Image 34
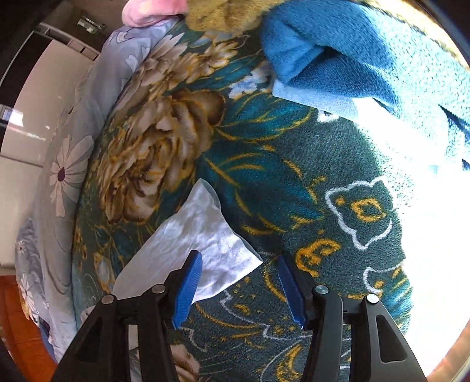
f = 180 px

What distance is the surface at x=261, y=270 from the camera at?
126 mm

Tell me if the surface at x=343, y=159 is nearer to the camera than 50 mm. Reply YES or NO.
NO

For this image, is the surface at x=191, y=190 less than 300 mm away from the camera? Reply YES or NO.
YES

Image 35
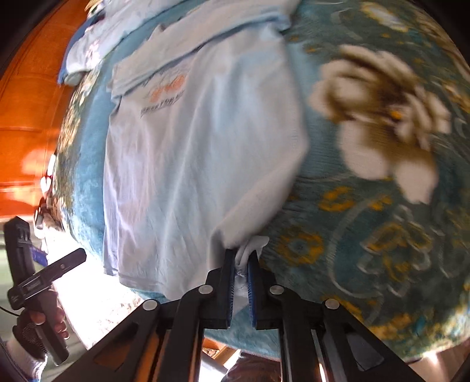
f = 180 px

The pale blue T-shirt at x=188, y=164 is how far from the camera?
148 mm

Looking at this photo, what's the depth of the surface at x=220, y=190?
140 mm

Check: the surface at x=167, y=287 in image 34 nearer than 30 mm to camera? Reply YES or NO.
NO

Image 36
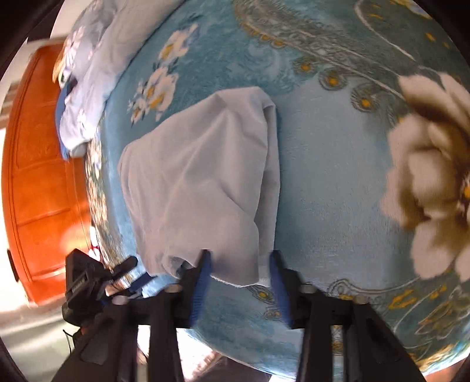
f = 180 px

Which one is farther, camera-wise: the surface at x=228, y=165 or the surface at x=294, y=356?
the surface at x=294, y=356

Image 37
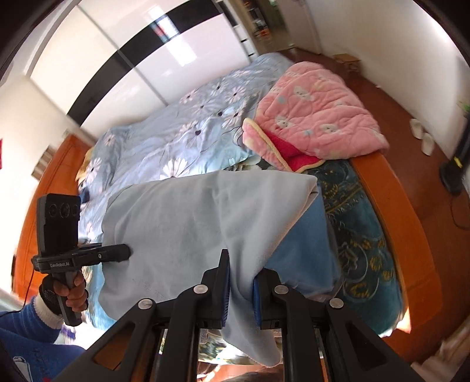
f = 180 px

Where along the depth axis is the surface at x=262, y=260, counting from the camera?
97 mm

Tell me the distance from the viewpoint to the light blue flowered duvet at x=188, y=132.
827 mm

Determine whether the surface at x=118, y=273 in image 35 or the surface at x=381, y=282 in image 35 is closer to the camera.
the surface at x=381, y=282 in image 35

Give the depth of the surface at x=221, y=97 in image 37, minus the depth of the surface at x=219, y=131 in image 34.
823 mm

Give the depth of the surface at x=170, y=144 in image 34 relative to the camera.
178 mm

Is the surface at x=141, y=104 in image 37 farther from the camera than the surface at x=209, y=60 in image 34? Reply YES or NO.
YES

